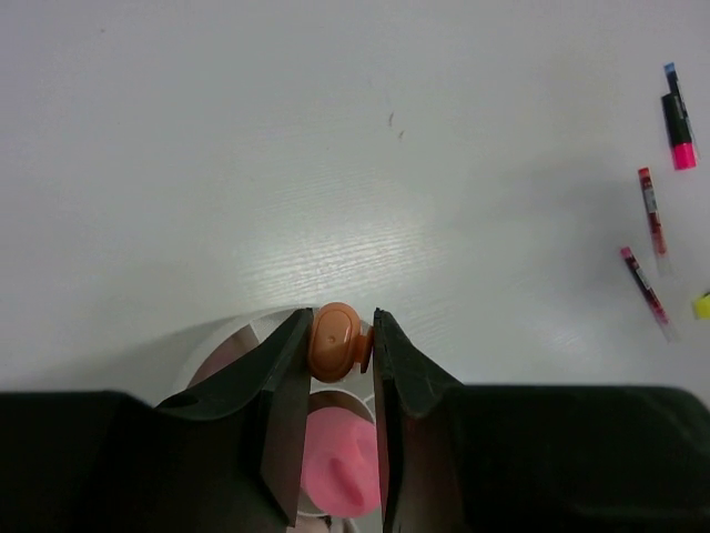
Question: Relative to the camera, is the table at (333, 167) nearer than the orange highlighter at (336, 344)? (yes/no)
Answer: No.

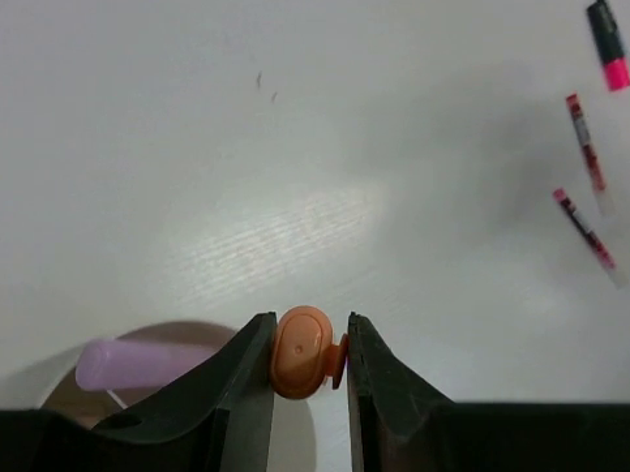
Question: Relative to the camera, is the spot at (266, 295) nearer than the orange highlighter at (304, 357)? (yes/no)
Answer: No.

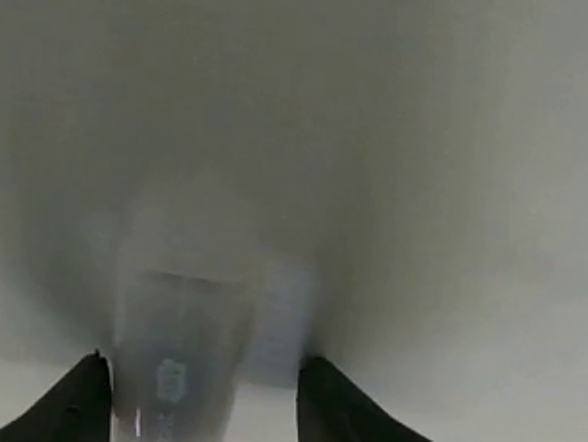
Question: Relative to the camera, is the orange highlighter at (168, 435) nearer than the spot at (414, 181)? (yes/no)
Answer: No.

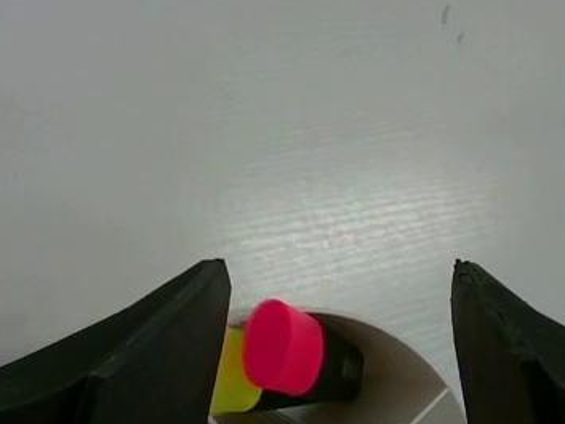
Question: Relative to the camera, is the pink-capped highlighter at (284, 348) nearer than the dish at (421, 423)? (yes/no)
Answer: Yes.

